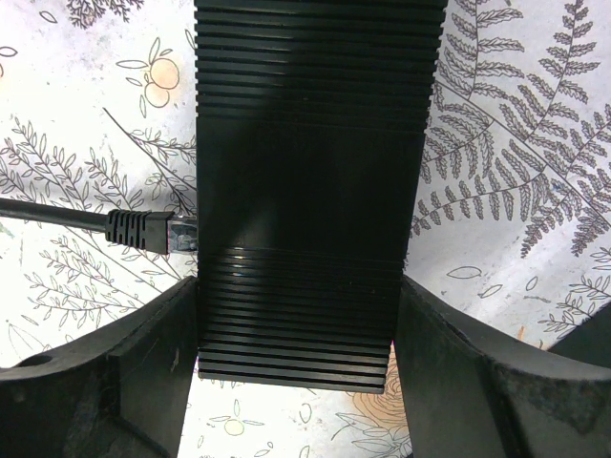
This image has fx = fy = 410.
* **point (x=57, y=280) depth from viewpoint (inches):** 6.4
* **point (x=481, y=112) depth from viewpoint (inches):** 5.4
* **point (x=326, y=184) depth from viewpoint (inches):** 4.8
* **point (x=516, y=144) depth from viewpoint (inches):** 5.6
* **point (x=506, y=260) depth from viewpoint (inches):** 6.1
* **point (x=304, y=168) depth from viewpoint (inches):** 4.7
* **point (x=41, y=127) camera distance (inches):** 5.7
